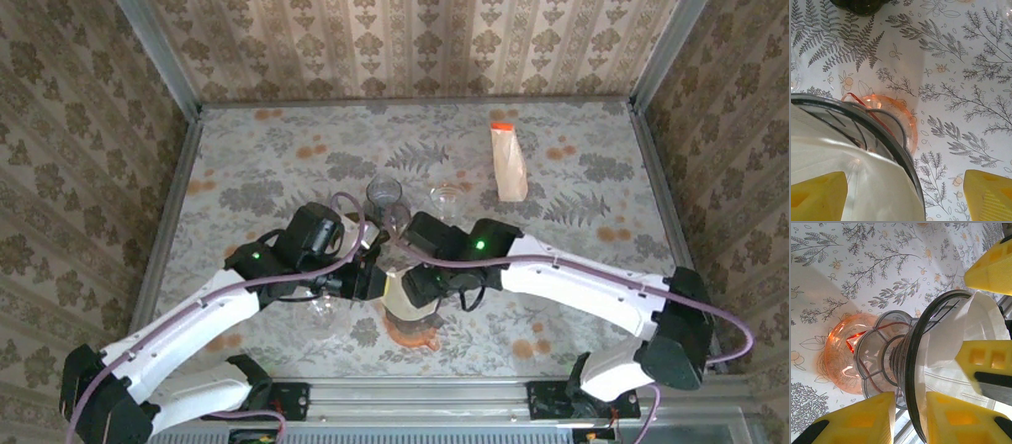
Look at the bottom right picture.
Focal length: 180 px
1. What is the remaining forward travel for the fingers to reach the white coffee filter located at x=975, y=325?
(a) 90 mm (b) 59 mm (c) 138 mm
b
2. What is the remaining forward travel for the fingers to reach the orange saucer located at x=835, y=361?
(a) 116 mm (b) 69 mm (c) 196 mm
a
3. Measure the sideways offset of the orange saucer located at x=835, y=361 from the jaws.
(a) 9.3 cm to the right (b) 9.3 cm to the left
b
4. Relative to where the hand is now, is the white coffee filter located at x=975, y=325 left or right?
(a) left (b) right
b
